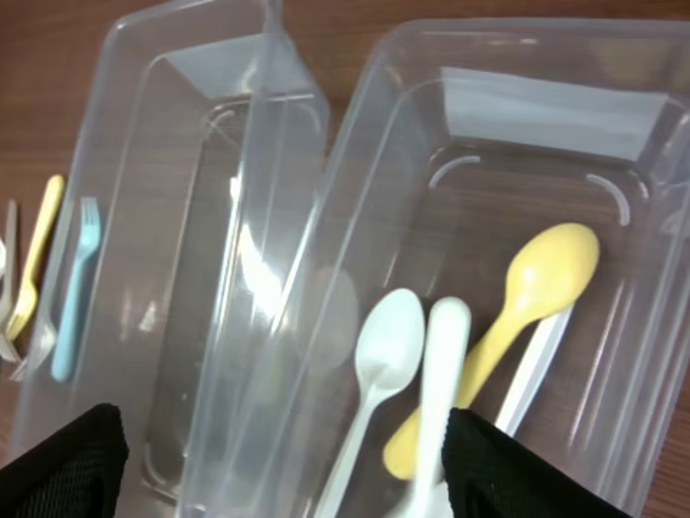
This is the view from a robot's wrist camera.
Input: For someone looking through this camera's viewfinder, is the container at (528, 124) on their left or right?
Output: right
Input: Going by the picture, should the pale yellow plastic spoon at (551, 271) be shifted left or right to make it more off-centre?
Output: right
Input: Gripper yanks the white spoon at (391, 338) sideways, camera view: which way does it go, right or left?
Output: left
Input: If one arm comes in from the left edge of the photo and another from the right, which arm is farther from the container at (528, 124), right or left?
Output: left
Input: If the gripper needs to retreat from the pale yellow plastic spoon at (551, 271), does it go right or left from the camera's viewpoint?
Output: left
